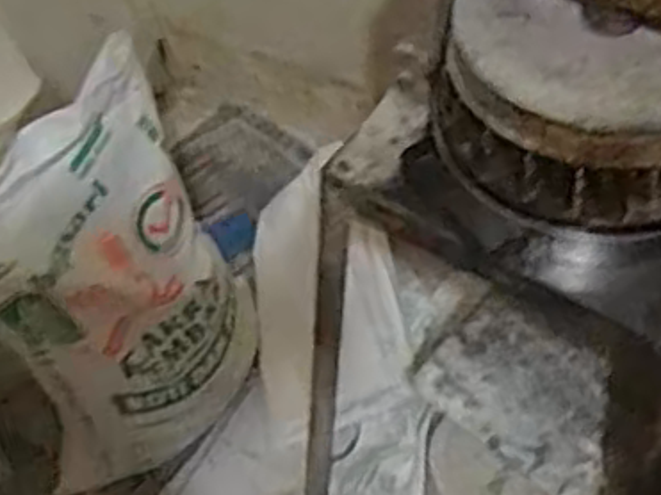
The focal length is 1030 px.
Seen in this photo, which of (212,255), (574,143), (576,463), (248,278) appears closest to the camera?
(574,143)

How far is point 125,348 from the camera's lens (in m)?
1.389

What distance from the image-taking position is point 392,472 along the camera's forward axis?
60.99 inches

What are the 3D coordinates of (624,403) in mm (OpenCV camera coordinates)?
(371, 197, 1298)

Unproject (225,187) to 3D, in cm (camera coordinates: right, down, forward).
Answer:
(-19.7, -11.2, 194.5)

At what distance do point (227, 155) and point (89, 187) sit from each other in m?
0.781

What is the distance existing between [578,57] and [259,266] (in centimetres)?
107.5

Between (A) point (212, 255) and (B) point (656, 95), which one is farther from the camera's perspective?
(A) point (212, 255)

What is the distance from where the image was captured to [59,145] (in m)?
1.306

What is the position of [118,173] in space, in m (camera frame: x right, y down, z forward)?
(-0.277, -0.097, 1.358)

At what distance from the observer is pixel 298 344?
182.1 centimetres

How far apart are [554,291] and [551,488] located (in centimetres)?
36.2

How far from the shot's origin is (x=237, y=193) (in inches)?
76.00

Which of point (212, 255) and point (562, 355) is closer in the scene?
point (562, 355)

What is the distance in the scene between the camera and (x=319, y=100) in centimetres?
209.2

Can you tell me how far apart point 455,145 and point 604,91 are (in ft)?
0.547

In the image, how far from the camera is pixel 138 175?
137.9 centimetres

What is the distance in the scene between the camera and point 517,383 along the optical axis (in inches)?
52.49

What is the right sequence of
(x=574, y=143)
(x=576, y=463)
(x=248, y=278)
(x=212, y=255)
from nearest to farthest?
(x=574, y=143)
(x=576, y=463)
(x=212, y=255)
(x=248, y=278)

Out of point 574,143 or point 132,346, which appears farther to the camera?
point 132,346

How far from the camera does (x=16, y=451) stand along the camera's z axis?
67.54 inches

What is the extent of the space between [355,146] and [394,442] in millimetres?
598

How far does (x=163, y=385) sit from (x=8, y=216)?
1.125 feet
